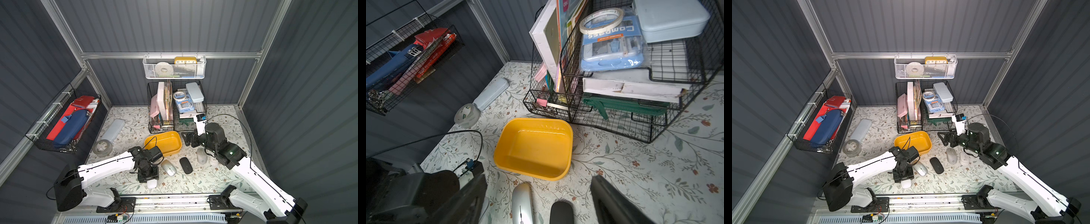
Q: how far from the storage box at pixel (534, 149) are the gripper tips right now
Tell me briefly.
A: From the fingertips, the distance to the storage box at pixel (534, 149) comes to 34.7 cm.
